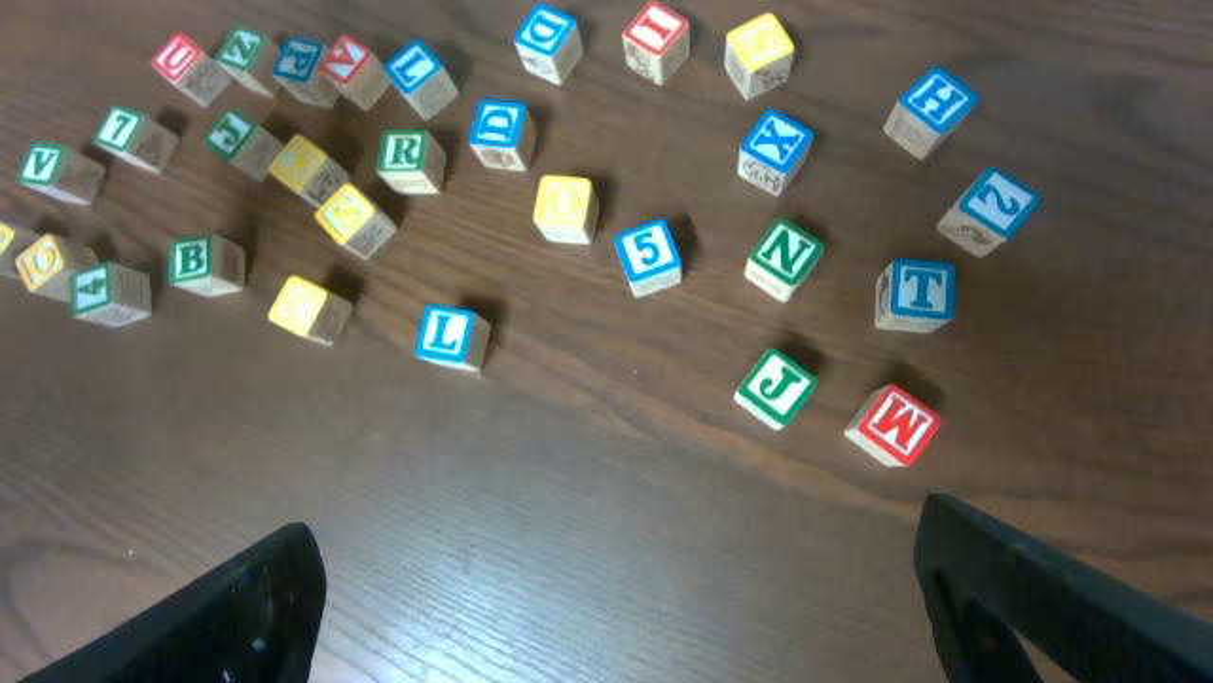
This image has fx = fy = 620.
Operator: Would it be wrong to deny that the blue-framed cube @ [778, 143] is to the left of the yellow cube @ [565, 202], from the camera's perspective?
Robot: no
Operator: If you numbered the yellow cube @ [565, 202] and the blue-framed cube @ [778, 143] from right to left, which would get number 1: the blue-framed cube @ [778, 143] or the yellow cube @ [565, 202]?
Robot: the blue-framed cube
